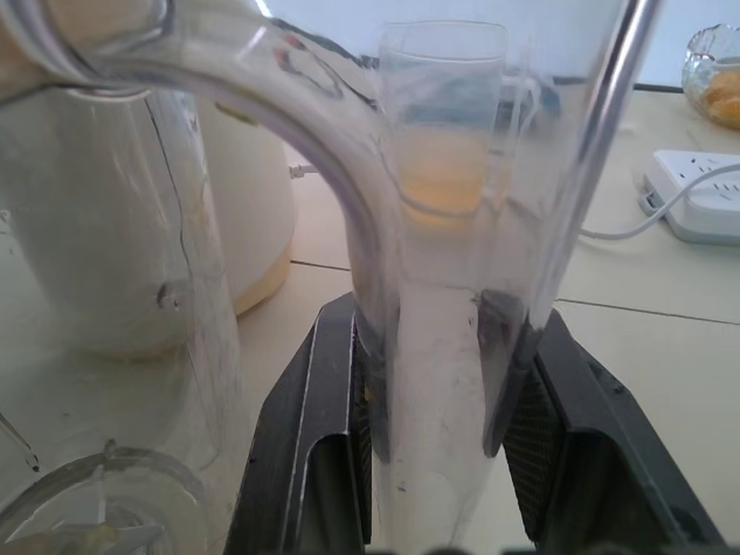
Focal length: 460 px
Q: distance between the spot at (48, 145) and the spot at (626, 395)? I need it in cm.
9.8
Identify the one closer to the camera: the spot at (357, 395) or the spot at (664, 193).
spot at (357, 395)
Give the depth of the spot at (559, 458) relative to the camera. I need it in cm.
6.2
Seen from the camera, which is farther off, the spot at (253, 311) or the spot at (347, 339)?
spot at (253, 311)
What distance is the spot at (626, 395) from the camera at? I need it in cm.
6.9
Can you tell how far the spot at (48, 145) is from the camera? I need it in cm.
7.2
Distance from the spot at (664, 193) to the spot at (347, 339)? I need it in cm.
31.2
